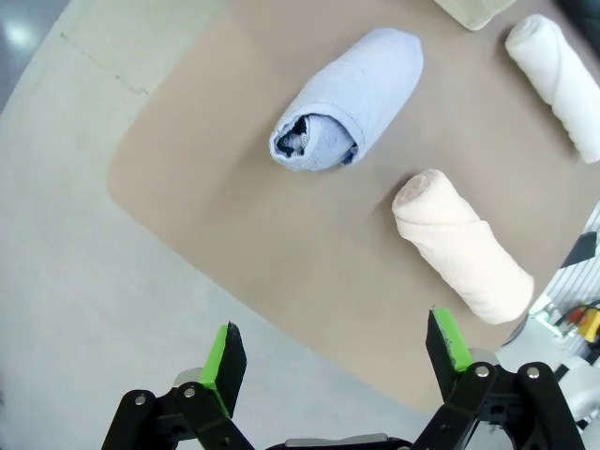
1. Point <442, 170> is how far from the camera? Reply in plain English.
Seen from the camera, point <442, 170> lies at a depth of 38.5 centimetres.
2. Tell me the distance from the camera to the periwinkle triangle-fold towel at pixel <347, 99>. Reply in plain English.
From the lens, the periwinkle triangle-fold towel at pixel <347, 99> is about 20.8 centimetres away.
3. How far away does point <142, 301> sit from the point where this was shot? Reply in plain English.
The depth of point <142, 301> is 130.4 centimetres.
